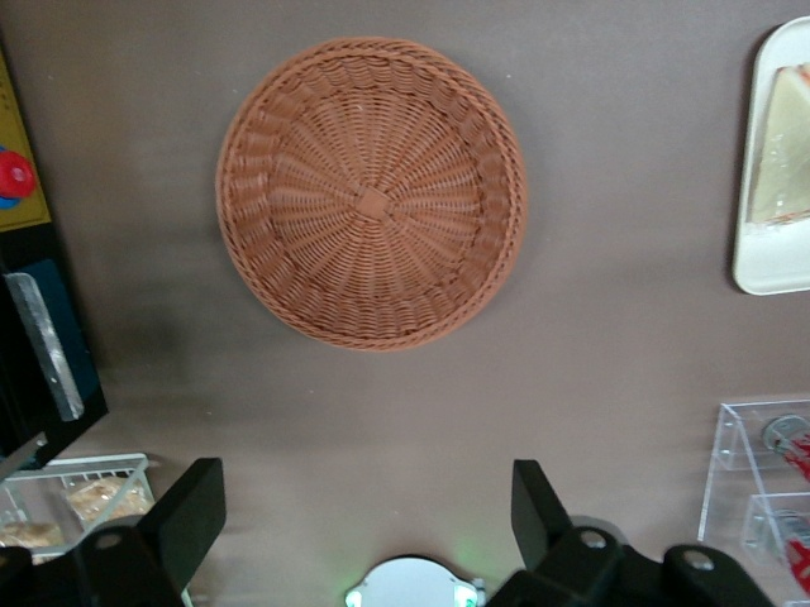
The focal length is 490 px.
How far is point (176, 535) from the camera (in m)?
0.12
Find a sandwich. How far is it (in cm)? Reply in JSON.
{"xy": [784, 158], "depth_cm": 47.6}
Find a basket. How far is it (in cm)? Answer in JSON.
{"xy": [371, 209], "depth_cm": 50.2}
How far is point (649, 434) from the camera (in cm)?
61.1
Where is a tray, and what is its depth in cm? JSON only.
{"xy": [760, 272], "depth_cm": 52.7}
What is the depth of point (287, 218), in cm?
51.1
